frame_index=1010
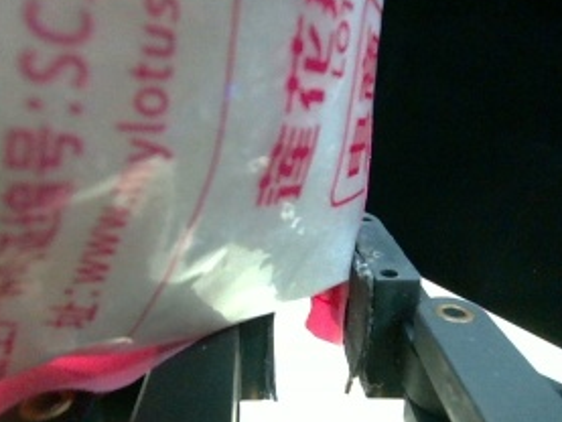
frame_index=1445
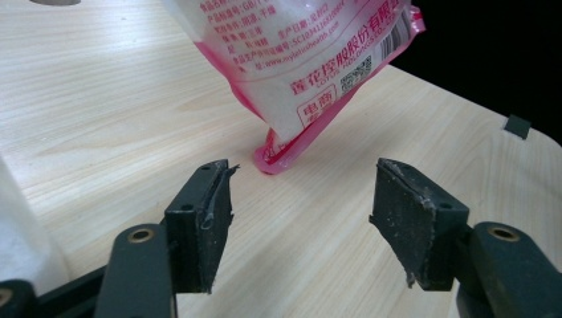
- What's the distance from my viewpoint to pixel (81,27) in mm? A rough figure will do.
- Its depth is about 282 millimeters.
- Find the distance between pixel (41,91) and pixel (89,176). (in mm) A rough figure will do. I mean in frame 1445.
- Straight line: 96 millimeters.
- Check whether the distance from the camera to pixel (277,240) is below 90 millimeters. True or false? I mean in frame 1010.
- true
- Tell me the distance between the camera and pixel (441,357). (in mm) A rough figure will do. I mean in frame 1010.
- About 65 millimeters.
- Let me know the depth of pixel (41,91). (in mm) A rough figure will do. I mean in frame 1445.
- It's 196 millimeters away.
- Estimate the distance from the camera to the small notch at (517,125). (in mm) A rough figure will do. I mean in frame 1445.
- Estimated at 293 millimeters.
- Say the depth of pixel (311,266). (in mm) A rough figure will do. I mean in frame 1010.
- 74 millimeters.
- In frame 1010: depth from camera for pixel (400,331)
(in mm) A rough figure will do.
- Its depth is about 79 millimeters.
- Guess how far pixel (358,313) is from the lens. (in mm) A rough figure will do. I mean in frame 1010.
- The camera is 83 millimeters from pixel (358,313).
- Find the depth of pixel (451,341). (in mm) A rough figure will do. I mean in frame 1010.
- Its depth is about 67 millimeters.
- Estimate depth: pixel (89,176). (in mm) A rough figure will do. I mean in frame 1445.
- Looks like 151 millimeters.
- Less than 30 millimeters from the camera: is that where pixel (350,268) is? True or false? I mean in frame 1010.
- false
